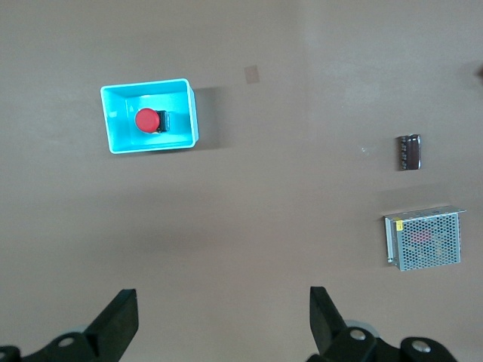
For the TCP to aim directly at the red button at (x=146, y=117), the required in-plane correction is 15 cm to the left and 14 cm up.
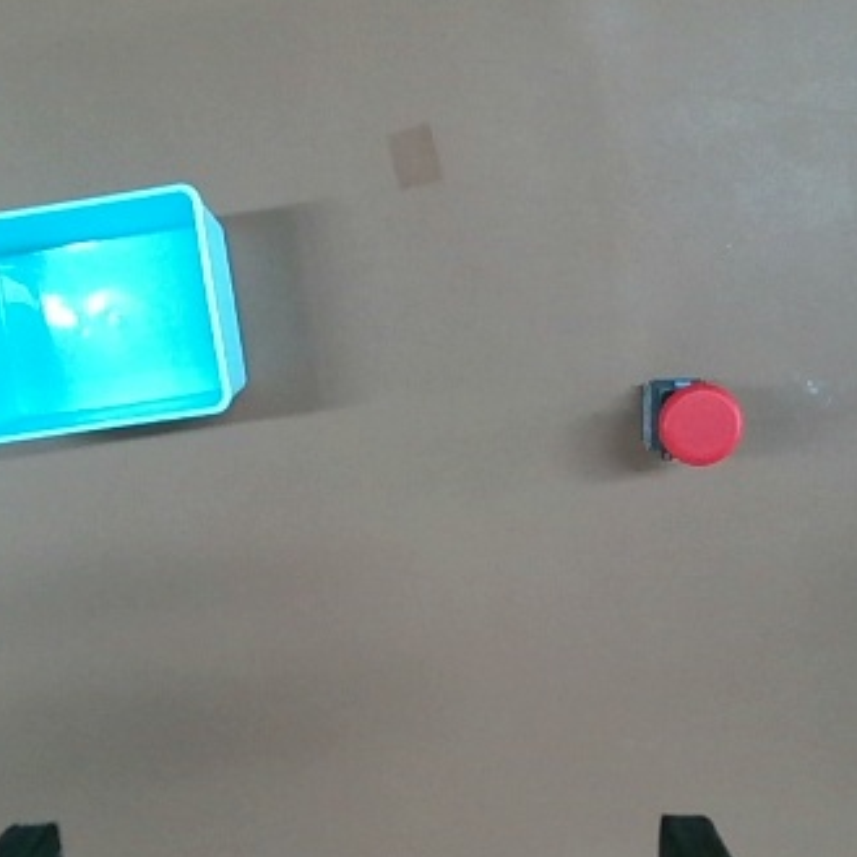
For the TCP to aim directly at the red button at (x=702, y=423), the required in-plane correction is 14 cm to the right and 5 cm up.
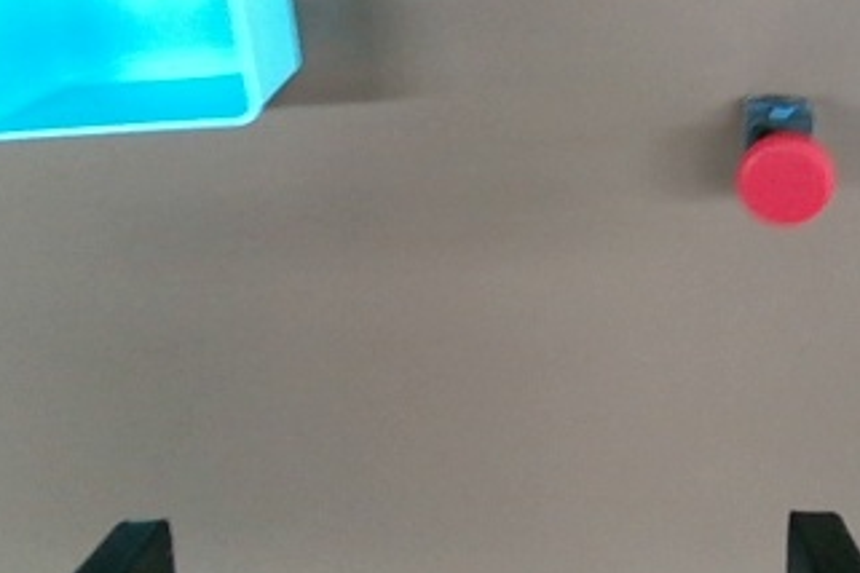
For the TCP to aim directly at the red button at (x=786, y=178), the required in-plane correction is 10 cm to the right and 3 cm up.
